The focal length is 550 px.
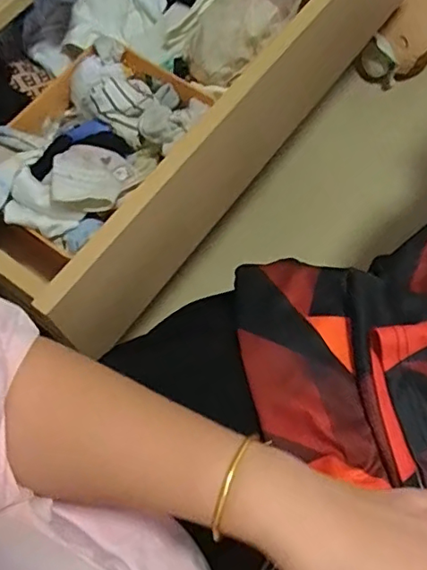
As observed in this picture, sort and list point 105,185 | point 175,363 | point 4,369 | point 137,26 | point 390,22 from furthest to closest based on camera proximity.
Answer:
point 390,22 → point 137,26 → point 105,185 → point 175,363 → point 4,369

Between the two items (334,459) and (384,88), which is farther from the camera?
(384,88)

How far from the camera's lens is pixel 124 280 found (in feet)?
1.817

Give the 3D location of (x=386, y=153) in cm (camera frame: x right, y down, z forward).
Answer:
(36.1, -27.3, 114.9)

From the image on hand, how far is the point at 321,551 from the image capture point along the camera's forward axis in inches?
11.57

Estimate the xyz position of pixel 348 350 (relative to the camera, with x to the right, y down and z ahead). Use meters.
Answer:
(0.106, 0.052, 0.430)

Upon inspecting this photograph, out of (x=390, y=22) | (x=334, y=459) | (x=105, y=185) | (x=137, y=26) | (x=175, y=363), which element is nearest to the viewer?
(x=334, y=459)

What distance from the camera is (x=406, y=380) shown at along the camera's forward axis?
16.02 inches

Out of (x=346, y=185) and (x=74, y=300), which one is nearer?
(x=74, y=300)

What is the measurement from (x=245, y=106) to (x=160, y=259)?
0.599 ft

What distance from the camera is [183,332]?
1.631 ft

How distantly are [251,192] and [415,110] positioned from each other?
0.401 meters

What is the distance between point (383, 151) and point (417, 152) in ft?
0.234

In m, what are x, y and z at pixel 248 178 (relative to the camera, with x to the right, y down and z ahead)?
(0.044, -0.132, 0.690)

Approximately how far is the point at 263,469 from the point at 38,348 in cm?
15.8

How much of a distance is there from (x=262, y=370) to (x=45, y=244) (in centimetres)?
26.3

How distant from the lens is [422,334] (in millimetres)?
414

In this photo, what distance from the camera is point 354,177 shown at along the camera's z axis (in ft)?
3.679

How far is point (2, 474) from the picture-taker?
1.068 feet

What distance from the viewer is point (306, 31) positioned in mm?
585

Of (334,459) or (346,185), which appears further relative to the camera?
(346,185)

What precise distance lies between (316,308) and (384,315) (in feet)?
0.177

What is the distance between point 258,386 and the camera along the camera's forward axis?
42.9cm
